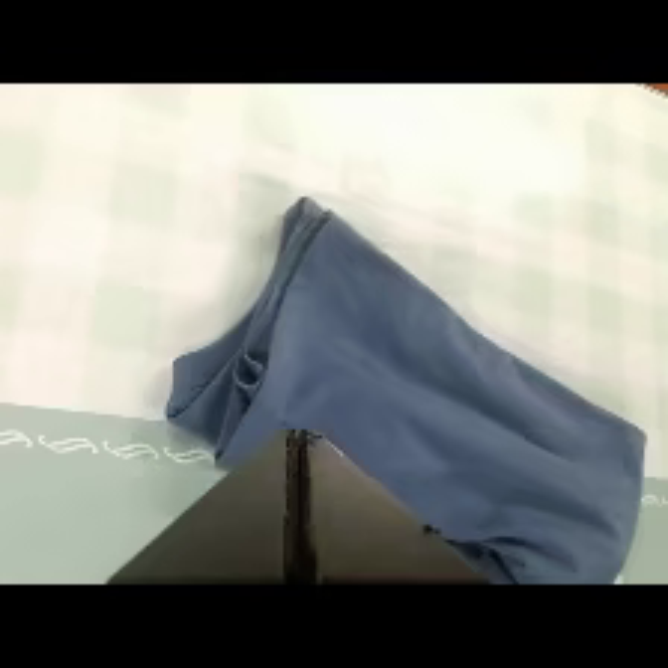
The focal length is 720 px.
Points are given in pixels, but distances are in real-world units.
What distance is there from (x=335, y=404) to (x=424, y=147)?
0.220 meters

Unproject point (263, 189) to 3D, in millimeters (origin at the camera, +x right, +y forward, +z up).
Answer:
(-32, 477, 104)

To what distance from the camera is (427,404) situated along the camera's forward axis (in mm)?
487

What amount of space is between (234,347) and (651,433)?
36.7 centimetres

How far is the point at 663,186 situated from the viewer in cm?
66.4

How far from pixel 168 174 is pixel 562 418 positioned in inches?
13.47

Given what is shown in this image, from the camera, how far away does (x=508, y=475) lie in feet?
1.660

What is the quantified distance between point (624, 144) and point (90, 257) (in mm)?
495

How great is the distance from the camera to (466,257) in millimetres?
542

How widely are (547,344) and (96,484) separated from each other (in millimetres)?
353

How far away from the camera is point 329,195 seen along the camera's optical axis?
499 mm

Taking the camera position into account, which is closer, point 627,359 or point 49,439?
point 49,439

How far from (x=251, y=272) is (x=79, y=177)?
11.8cm

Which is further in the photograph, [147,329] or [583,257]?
[583,257]

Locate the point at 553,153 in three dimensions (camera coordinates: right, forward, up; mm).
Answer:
(205, 608, 163)

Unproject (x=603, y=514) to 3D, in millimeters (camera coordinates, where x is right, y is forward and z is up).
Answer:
(224, 550, -130)

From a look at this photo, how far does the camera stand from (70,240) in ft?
1.358

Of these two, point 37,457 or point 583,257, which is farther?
point 583,257

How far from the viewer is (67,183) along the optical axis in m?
0.420

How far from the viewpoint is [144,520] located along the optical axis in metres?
0.400

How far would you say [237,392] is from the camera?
1.409 feet
